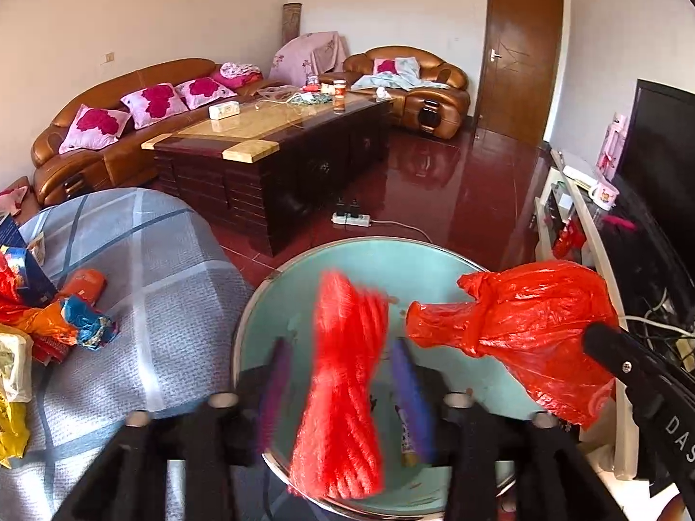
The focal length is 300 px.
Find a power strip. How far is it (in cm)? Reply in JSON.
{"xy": [362, 221], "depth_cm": 130.4}
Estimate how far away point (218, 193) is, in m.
1.080
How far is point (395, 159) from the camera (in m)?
1.943
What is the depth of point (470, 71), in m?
2.573
